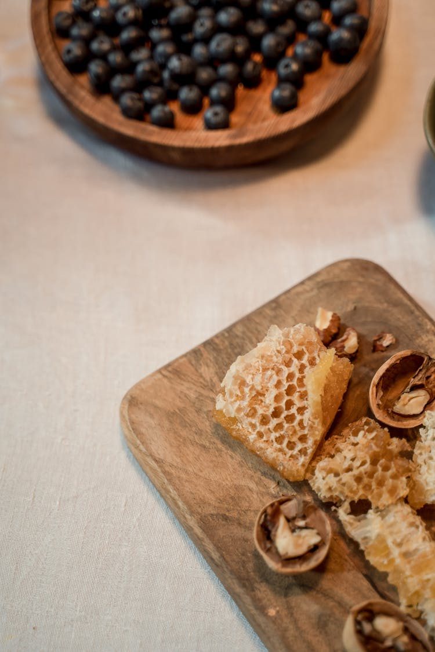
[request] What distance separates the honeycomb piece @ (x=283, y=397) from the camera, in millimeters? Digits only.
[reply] 426
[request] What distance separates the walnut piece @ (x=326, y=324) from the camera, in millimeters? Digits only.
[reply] 454
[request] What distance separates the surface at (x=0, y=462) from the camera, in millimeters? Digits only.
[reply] 462
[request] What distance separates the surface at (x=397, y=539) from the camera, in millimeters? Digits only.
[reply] 397
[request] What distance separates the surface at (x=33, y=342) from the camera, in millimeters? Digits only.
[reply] 496
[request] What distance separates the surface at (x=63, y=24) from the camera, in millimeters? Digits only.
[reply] 536
